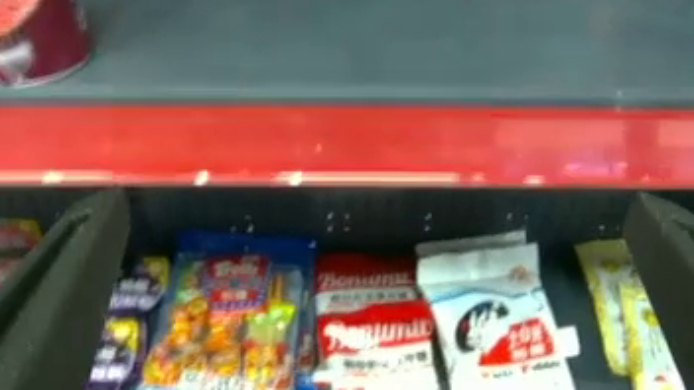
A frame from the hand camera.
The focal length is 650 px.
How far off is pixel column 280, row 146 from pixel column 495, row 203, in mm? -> My estimate is 510 mm.
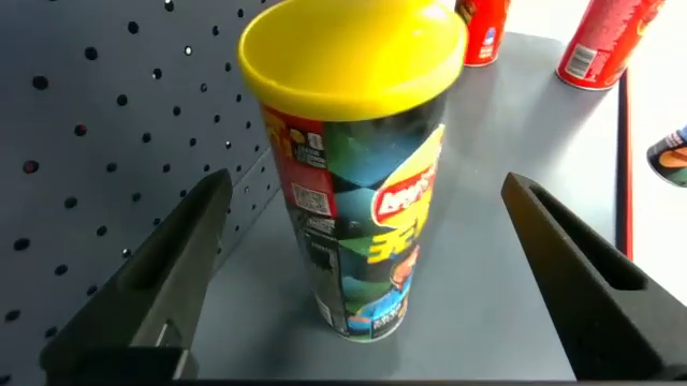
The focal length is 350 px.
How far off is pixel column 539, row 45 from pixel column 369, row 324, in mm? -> My estimate is 464 mm.
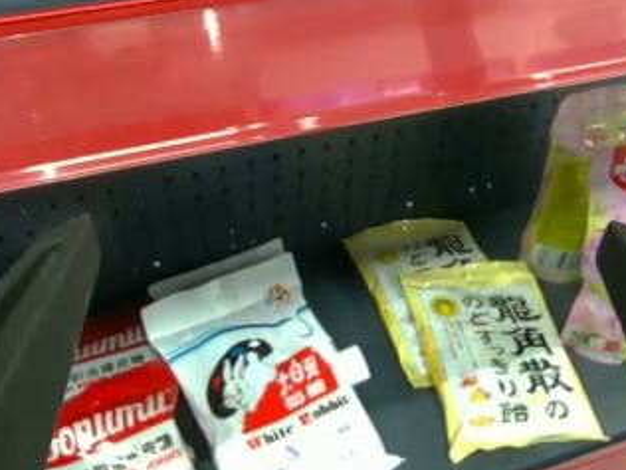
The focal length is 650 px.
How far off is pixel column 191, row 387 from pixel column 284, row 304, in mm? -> My estimate is 110 mm.
